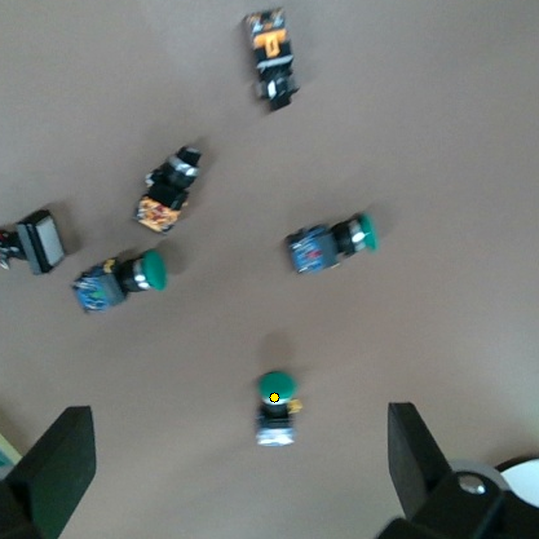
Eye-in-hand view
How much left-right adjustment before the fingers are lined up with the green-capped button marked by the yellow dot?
Best guess: 14 millimeters to the right.
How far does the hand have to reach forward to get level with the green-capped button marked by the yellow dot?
Approx. 327 millimeters.
